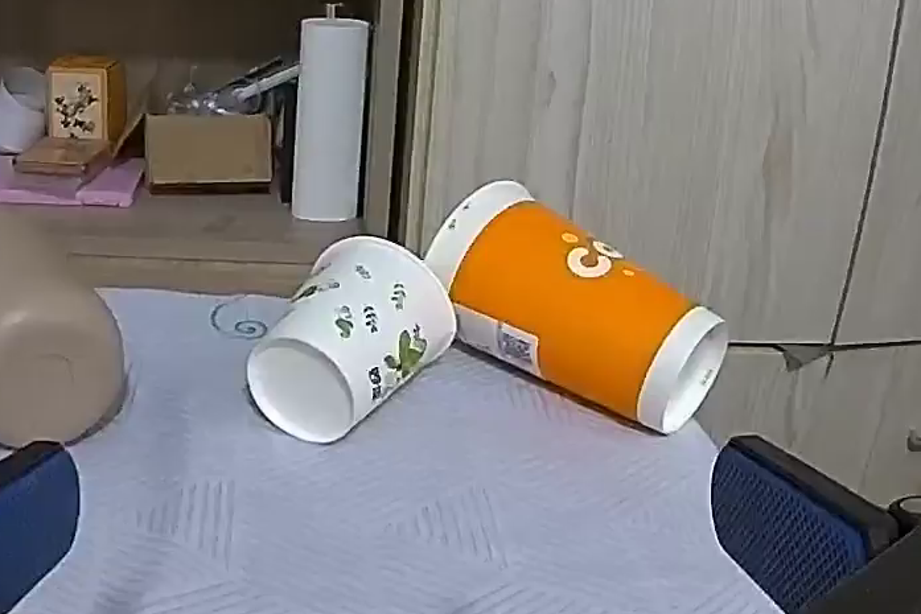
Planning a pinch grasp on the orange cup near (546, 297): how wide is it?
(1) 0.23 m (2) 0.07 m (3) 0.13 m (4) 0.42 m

2

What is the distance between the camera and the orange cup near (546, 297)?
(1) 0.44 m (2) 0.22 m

1

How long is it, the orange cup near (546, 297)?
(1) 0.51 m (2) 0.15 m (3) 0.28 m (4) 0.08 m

2

